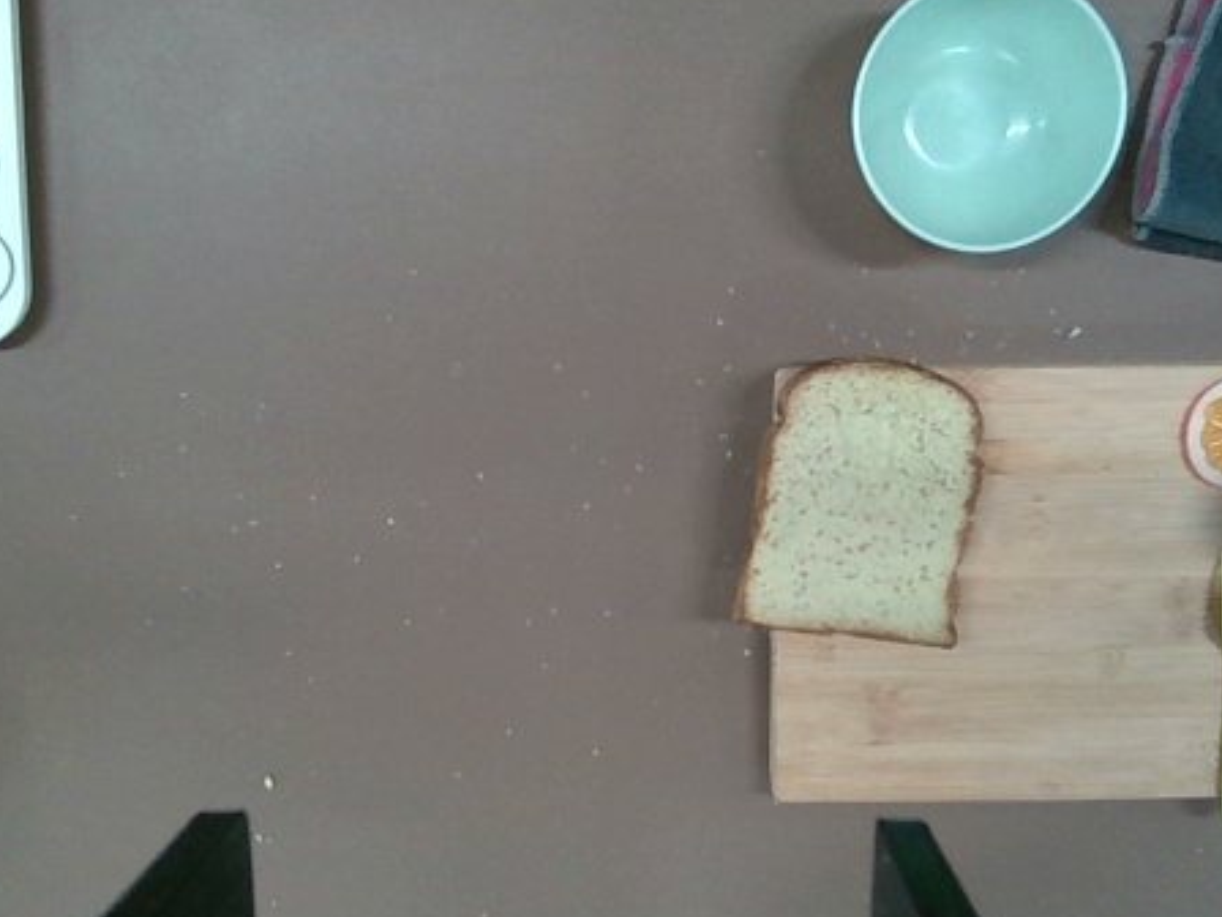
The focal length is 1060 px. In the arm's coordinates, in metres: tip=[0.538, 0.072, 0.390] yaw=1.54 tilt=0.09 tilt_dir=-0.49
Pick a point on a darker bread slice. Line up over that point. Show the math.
Darker bread slice: pixel (868, 481)
Where the gripper would land: (642, 429)
Offset right in the picture ~ 0.112 m
Offset up in the picture ~ -0.023 m
Picture right, in the arm's axes = (cos(yaw), sin(yaw)) = (cos(1.54), sin(1.54)) = (0.031, 1.000)
Picture up, in the arm's axes = (-sin(yaw), cos(yaw)) = (-1.000, 0.031)
Move = offset right * picture right + offset up * picture up = 0.112 * (0.031, 1.000) + (-0.023) * (-1.000, 0.031) = (0.026, 0.111) m
New position = tip + move = (0.538, 0.072) + (0.026, 0.111) = (0.564, 0.183) m
Distance to move = sqrt(0.026**2 + 0.111**2) = 0.114 m
Lined up before the move (within 0.02 m)? 0.114 >= 0.02, so no
